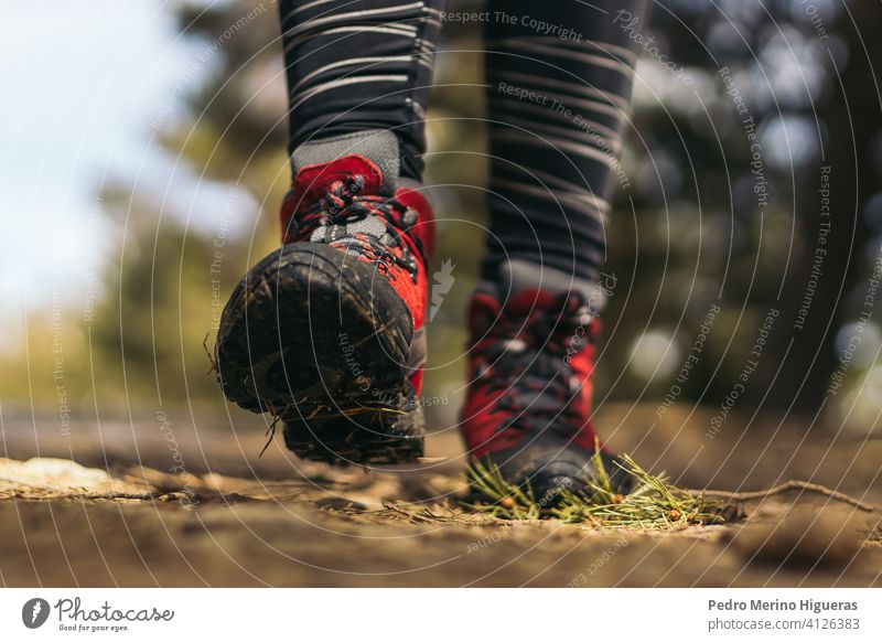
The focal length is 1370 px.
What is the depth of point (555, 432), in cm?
92.0
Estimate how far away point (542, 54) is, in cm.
95.1
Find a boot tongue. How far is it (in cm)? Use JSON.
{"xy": [346, 163], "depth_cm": 85.7}
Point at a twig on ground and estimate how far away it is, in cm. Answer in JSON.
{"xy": [794, 488], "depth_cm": 86.1}
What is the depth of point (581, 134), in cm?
95.9
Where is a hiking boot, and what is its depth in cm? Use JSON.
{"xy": [336, 310], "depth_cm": 75.8}
